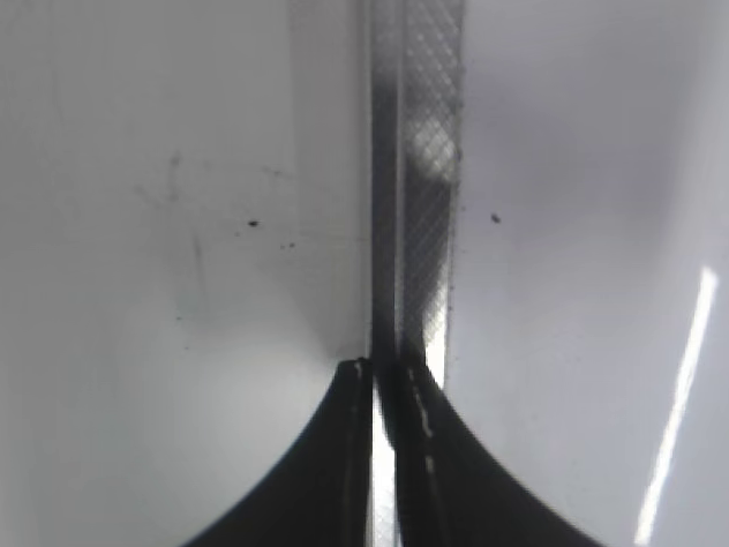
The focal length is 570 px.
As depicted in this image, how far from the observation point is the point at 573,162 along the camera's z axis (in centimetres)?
11.0

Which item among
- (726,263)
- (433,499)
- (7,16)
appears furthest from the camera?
(726,263)

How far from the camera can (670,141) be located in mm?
109

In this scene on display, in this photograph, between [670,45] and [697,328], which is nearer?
[670,45]

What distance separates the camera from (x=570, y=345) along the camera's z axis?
4.98 inches

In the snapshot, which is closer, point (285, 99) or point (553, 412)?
point (285, 99)

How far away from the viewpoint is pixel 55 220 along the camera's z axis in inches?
4.29

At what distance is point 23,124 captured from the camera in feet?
0.33

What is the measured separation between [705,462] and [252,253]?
0.12 m

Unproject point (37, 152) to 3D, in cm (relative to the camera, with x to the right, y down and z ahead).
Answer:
(-6.0, -2.2, 10.3)

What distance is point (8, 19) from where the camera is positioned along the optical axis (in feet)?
0.31

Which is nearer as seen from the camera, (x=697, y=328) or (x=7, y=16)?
(x=7, y=16)

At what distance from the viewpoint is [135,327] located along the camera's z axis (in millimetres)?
118

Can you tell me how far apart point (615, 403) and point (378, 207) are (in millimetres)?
73

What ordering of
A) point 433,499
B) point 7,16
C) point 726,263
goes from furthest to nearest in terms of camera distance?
1. point 726,263
2. point 7,16
3. point 433,499

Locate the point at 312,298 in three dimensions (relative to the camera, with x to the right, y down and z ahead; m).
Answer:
(-0.011, 0.005, 0.117)

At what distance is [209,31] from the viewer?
9.5 cm

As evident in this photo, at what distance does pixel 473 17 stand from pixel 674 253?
0.06 m

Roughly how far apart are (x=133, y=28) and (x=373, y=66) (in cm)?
4.1

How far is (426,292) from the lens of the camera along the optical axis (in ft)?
0.39

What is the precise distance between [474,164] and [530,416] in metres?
0.06

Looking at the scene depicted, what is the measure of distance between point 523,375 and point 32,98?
111mm

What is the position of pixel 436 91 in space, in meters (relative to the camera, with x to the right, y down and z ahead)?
(0.013, -0.033, 0.103)
